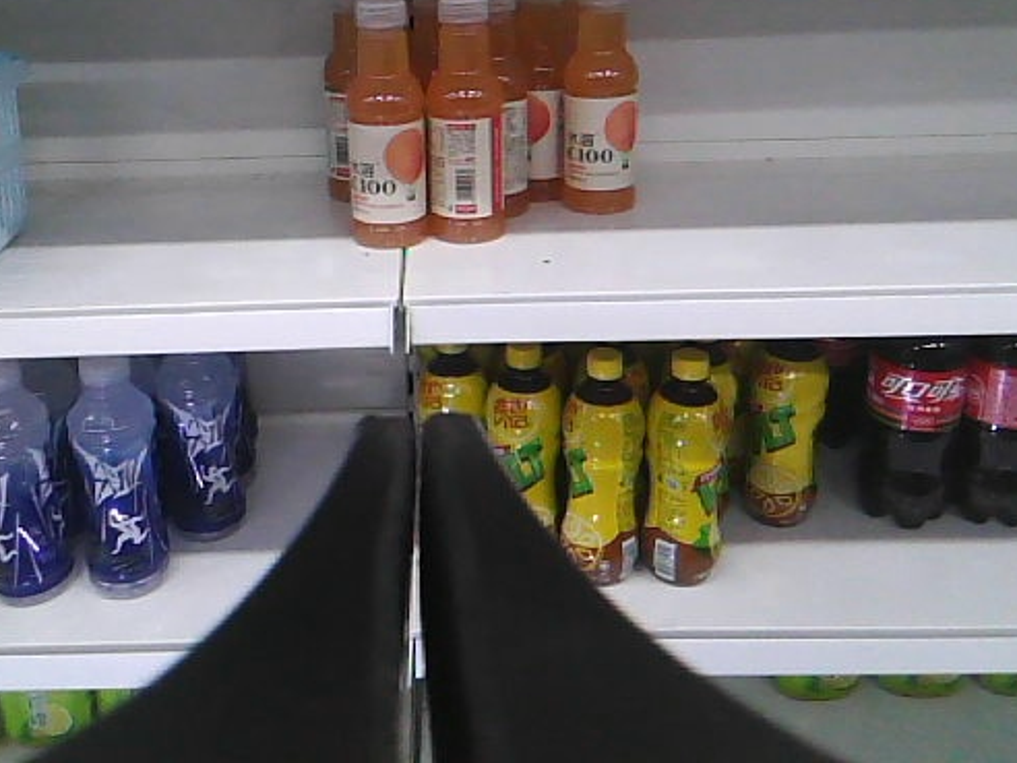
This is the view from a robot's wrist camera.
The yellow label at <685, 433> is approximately 55 millimeters in width.
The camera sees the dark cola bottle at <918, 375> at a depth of 898 millimeters.
